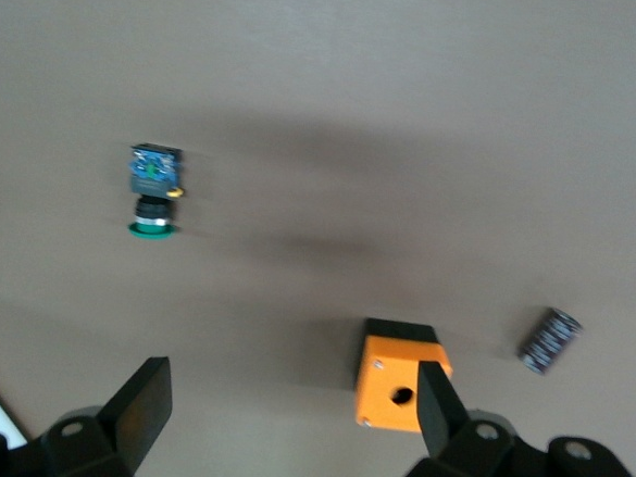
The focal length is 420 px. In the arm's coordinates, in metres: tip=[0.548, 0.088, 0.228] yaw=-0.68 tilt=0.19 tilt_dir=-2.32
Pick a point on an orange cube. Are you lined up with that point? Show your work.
Orange cube: pixel (401, 388)
Going straight down, the gripper lands at: (314, 207)
Offset right in the picture ≈ 0.079 m
Offset up in the picture ≈ -0.160 m
Picture right, in the arm's axes = (cos(yaw), sin(yaw)) = (cos(-0.68), sin(-0.68)) = (0.778, -0.629)
Picture up, in the arm's axes = (-sin(yaw), cos(yaw)) = (0.629, 0.778)
Move = offset right × picture right + offset up × picture up = 0.079 × (0.778, -0.629) + (-0.160) × (0.629, 0.778) = (-0.039, -0.174) m
Target = tip + move = (0.548, 0.088) + (-0.039, -0.174) = (0.509, -0.086) m
Distance to move = √((-0.039)² + (-0.174)²) = 0.178 m
Lined up (within 0.02 m)? 0.178 ≥ 0.02, so no
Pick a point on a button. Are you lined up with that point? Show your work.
Button: pixel (152, 189)
Going straight down, the gripper lands at: (314, 207)
Offset right in the picture ≈ -0.135 m
Offset up in the picture ≈ 0.025 m
Picture right, in the arm's axes = (cos(yaw), sin(yaw)) = (cos(-0.68), sin(-0.68)) = (0.778, -0.629)
Picture up, in the arm's axes = (-sin(yaw), cos(yaw)) = (0.629, 0.778)
Move = offset right × picture right + offset up × picture up = -0.135 × (0.778, -0.629) + 0.025 × (0.629, 0.778) = (-0.089, 0.104) m
Target = tip + move = (0.548, 0.088) + (-0.089, 0.104) = (0.459, 0.192) m
Distance to move = √((-0.089)² + 0.104²) = 0.137 m
Lined up (within 0.02 m)? 0.137 ≥ 0.02, so no
